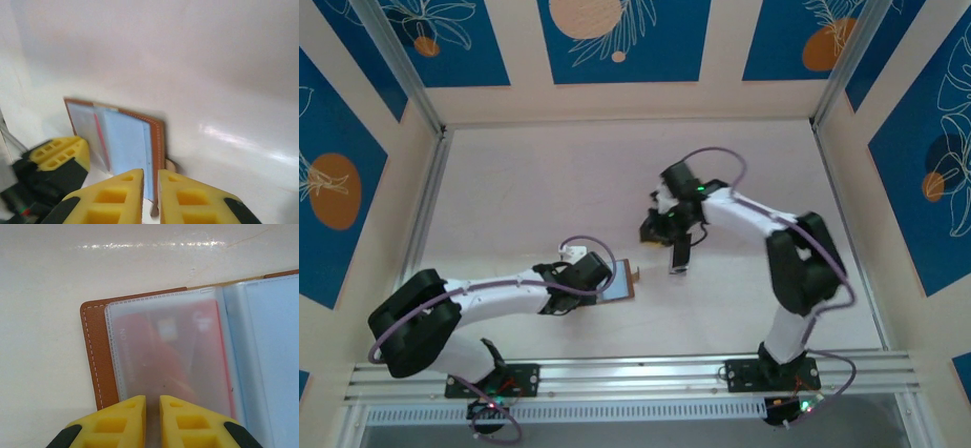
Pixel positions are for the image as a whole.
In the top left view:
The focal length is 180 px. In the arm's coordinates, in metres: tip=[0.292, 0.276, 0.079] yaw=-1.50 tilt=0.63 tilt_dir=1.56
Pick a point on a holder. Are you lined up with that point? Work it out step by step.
Holder: at (158, 135)
Going straight down, the gripper lands at: (202, 126)
Error right in the picture ≈ -0.035 m
Error up in the picture ≈ -0.018 m
Picture right, in the arm's axes = (cos(yaw), sin(yaw)) = (cos(-1.50), sin(-1.50)) = (0.071, -0.997)
Picture up, in the arm's axes = (-sin(yaw), cos(yaw)) = (0.997, 0.071)
Move = error right × picture right + error up × picture up = -0.035 × (0.071, -0.997) + (-0.018) × (0.997, 0.071) = (-0.020, 0.034) m
New position = tip + move = (0.292, 0.276) + (-0.020, 0.034) = (0.272, 0.310) m
Length of the move = √((-0.020)² + 0.034²) = 0.039 m
Lined up (within 0.02 m)? 0.039 ≥ 0.02, so no
